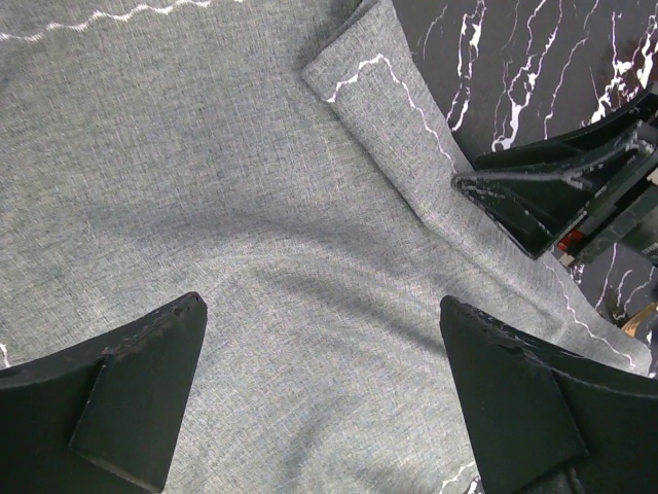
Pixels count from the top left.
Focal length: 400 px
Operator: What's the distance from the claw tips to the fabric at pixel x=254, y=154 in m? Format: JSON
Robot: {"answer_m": 0.14}
